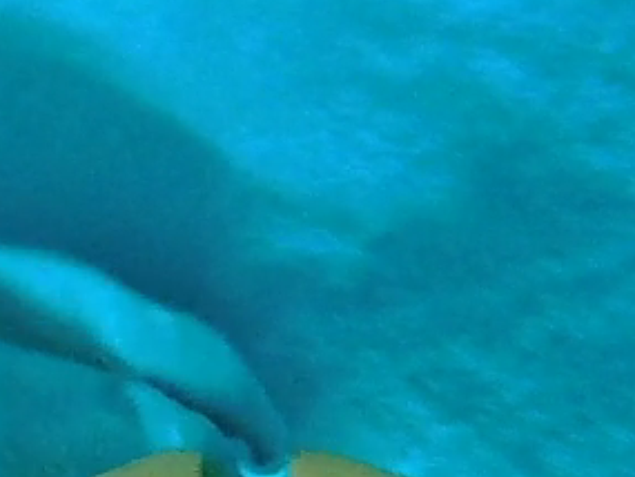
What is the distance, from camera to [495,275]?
104 millimetres

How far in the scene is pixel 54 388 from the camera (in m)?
0.12

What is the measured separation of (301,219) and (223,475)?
3.3cm

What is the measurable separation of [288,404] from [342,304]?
0.02m

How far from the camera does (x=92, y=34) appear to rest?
11.7 centimetres

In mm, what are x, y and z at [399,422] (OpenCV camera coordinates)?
(10, 22, 110)

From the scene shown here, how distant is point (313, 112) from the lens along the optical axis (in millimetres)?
109

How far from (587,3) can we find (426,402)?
1.96 inches

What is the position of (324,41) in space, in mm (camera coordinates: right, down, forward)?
(1, -24, 107)

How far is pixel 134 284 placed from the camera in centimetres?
12.0

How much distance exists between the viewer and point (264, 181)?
0.11 m

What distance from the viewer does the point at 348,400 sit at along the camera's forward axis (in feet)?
0.37

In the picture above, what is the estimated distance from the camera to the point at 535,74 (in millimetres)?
100

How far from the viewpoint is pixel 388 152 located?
10.6 cm

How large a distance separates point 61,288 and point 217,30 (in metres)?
0.04

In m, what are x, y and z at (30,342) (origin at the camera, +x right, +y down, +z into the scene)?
(-0.040, 0.014, 0.120)

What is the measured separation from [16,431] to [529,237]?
7.2cm
